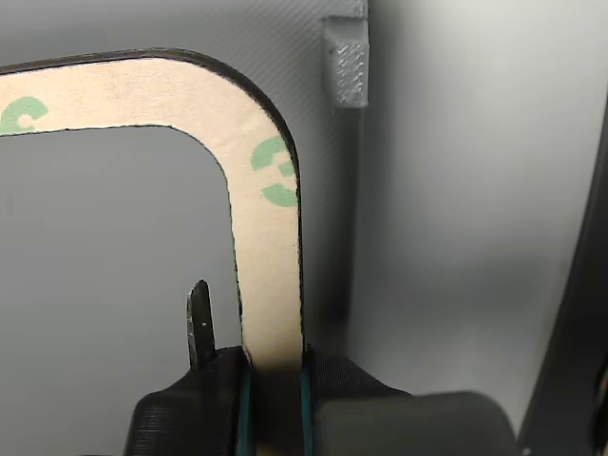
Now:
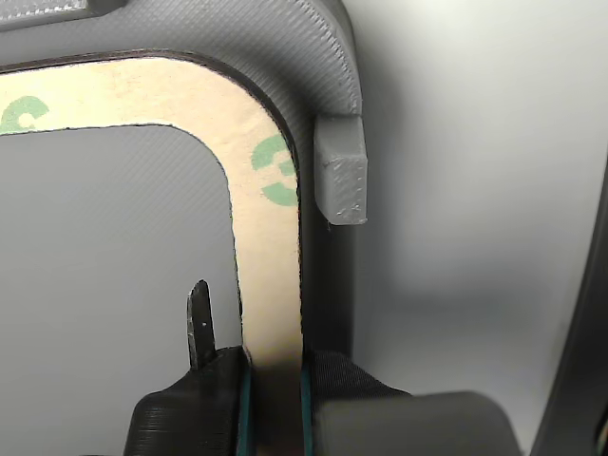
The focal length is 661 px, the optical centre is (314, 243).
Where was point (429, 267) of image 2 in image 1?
[433, 195]
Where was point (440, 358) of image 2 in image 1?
[442, 290]
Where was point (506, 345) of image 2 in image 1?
[508, 280]
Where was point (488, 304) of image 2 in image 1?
[490, 236]
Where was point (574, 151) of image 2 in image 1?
[574, 89]
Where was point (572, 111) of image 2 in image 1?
[572, 50]
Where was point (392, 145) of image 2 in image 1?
[399, 73]
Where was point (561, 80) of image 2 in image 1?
[562, 20]
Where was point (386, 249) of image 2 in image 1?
[391, 174]
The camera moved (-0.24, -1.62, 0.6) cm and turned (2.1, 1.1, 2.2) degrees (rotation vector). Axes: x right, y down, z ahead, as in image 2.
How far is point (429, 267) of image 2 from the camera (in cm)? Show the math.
In image 1: (433, 195)
Lens distortion: small
With the camera's turn undone = (433, 195) rotated by (-2.1, -1.1, -2.2) degrees = (418, 215)
Parallax in y = 215 - 267 = -52 px
Pixels from centre = 215 - 243 = -28 px
Depth = (focal length × move down - pixels from centre × move ahead) / parallax = (661 × (-1.62) - (-28) × 0.6) / (-52) = (-1070.82 - (-16.8)) / (-52) = -1054.02 / (-52) = 20.3 cm
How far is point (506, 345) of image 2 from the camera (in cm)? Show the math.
In image 1: (508, 280)
Lens distortion: too large to triangulate
Depth by eye ≈ 21.3 cm
